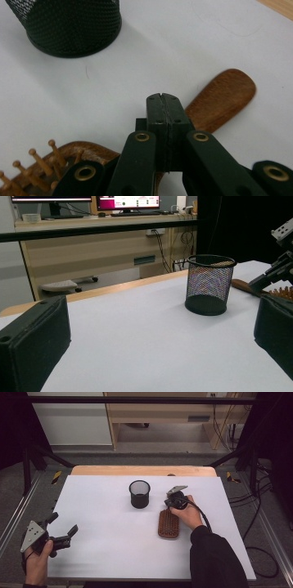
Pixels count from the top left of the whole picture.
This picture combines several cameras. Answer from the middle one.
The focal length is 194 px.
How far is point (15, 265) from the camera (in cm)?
122.5
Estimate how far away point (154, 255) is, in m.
1.739
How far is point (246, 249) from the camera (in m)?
1.529
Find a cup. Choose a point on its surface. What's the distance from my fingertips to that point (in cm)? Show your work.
Where the fingertips would meet: at (158, 301), depth ≈ 11.2 cm
Cup: at (211, 284), depth ≈ 34.2 cm
Forward = object depth − fingertip depth = 34.2 − 11.2 = 23.0 cm
Right of the fingertips ≈ 11.6 cm
Down from the fingertips ≈ -1.5 cm
Distance = √(forward² + right² + down²) = √(23.0² + 11.6² + (-1.5)²) = 25.8 cm
